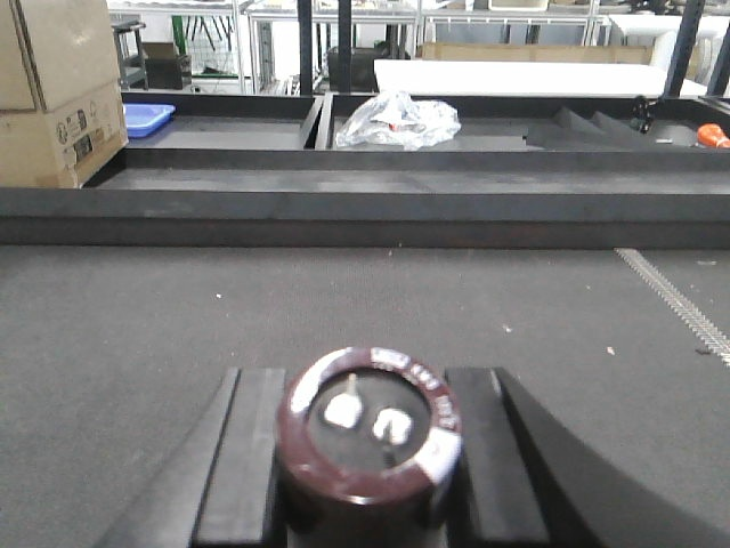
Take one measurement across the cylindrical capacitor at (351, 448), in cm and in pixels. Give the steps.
Actual size: about 2.9 cm
Endpoints: (277, 448), (460, 448)
Apparent size = 460 - 277 = 183 px
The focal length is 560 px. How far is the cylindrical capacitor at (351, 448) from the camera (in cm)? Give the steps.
Depth = focal length * actual size / apparent size = 560 * 2.9 / 183 = 8.9 cm
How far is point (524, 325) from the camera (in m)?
0.61
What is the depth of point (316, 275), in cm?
68.3
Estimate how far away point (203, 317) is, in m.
0.60
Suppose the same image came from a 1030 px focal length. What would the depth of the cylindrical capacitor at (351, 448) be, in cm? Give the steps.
Depth = focal length * actual size / apparent size = 1030 * 2.9 / 183 = 16.3 cm
